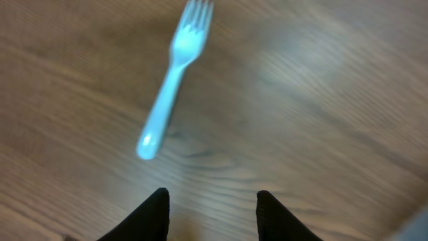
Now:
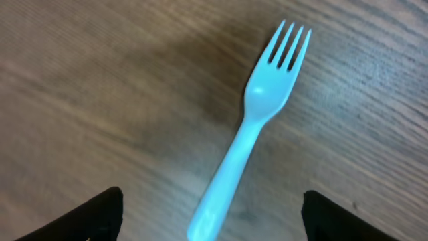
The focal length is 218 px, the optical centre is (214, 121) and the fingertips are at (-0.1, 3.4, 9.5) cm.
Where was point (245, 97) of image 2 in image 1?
[170, 50]
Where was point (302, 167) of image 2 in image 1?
[212, 98]
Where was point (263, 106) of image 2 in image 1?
[184, 55]
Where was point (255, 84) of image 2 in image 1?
[177, 40]
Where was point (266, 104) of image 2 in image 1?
[186, 54]
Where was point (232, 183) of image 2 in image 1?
[165, 108]
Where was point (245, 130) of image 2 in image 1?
[172, 72]
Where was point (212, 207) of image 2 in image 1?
[153, 128]
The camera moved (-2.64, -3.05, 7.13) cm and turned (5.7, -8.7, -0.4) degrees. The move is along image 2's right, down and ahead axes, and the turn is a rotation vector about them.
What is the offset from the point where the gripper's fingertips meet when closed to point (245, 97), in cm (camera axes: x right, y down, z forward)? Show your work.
In image 1: (170, 50)
Lens distortion: small
Without the rotation = (170, 50) rotated by (-5.7, 8.7, 0.4) degrees = (205, 74)
Parallax in x = 205 - 245 = -40 px
Pixels from centre = 205 - 214 = -9 px
Depth = (focal length * move right - pixels from centre * move ahead) / parallax = (218 * (-2.64) - (-9) * 7.13) / (-40) = (-575.52 - (-64.17)) / (-40) = -511.35 / (-40) = 12.8 cm
Right of the camera = (x - centre x) * depth / focal length = (245 - 214) * 12.8 / 218 = 1.8 cm
Down from the camera = (y - centre y) * depth / focal length = (97 - 121) * 12.8 / 218 = -1.4 cm
From the fingertips = (right, down, depth) - fingertips = (1.8, -1.4, 12.8) - (-0.1, 3.4, 9.5) = (1.9, -4.8, 3.3) cm
Between the fingers? no
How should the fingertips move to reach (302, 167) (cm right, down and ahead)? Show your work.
In image 1: (212, 98)
Lens distortion: small
Without the rotation = (212, 98) rotated by (-5.7, 8.7, 0.4) degrees = (245, 120)
Parallax in x = 245 - 302 = -57 px
Pixels from centre = 245 - 214 = 31 px
Depth = (focal length * move right - pixels from centre * move ahead) / parallax = (218 * (-2.64) - 31 * 7.13) / (-57) = (-575.52 - 221.03) / (-57) = -796.55 / (-57) = 14.0 cm
Right of the camera = (x - centre x) * depth / focal length = (302 - 214) * 14.0 / 218 = 5.7 cm
Down from the camera = (y - centre y) * depth / focal length = (167 - 121) * 14.0 / 218 = 3.0 cm
From the fingertips = (right, down, depth) - fingertips = (5.7, 3.0, 14.0) - (-0.1, 3.4, 9.5) = (5.8, -0.4, 4.5) cm
Between the fingers? no
